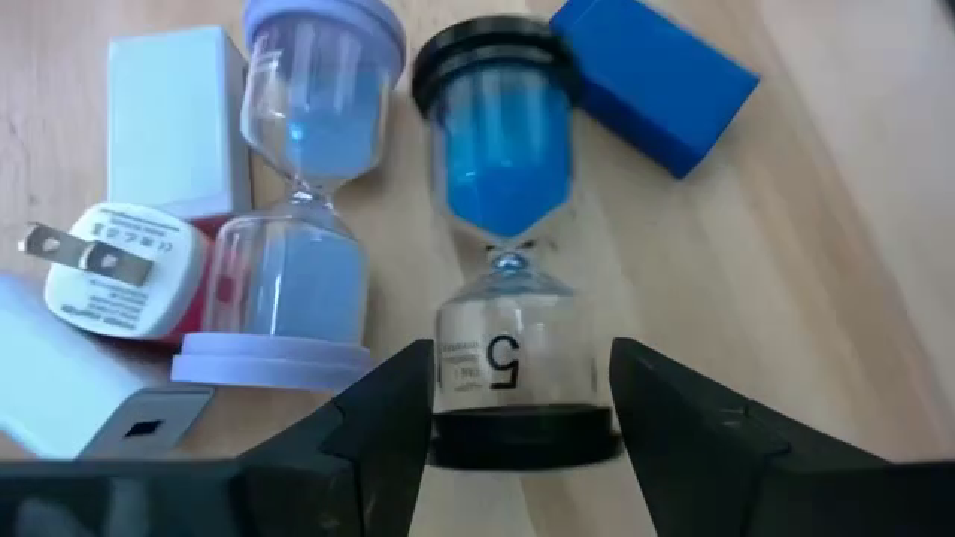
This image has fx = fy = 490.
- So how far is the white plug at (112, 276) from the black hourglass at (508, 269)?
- about 8.6 centimeters
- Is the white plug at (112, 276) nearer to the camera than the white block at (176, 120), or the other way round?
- the white plug
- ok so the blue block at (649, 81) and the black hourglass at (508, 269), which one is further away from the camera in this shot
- the blue block
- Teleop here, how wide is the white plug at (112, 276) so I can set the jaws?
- about 3.2 centimeters
